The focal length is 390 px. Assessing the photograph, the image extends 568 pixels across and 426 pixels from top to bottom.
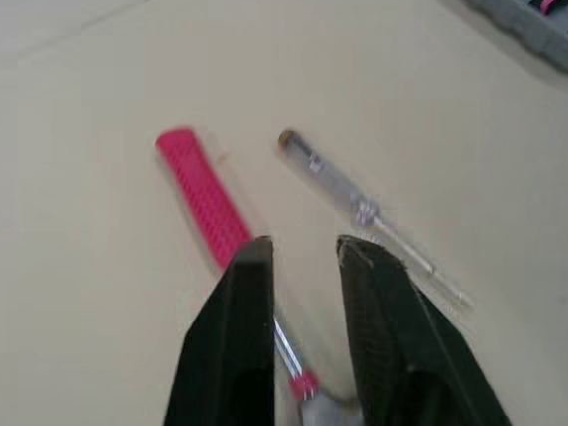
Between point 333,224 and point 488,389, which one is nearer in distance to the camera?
point 488,389

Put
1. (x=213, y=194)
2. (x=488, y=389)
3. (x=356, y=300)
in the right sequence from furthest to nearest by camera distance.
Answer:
(x=213, y=194) → (x=356, y=300) → (x=488, y=389)

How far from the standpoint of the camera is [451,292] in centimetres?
18.4

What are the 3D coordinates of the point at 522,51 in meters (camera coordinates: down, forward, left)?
(-0.103, 0.249, -0.152)

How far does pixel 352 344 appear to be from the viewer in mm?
85

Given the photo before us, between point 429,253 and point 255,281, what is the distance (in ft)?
0.467

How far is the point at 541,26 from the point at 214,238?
0.226 metres

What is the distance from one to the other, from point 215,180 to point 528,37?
0.210 m

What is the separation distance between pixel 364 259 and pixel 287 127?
16.6cm

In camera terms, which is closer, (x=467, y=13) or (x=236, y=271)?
(x=236, y=271)

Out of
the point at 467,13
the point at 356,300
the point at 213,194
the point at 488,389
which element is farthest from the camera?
the point at 467,13

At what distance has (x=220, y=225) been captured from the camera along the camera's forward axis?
193mm

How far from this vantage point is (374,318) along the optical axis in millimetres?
70

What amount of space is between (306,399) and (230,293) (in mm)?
113

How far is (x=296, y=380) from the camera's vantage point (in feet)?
0.547

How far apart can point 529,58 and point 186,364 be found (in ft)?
0.912

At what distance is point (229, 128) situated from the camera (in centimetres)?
23.6

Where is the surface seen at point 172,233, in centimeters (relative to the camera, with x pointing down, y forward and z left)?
(1.1, 20.9, 6.0)

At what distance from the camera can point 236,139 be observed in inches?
9.14

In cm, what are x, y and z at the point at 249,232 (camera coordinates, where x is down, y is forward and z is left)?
(1.0, 20.4, 1.8)

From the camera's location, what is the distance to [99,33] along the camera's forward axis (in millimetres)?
285

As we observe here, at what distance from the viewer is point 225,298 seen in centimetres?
7.1
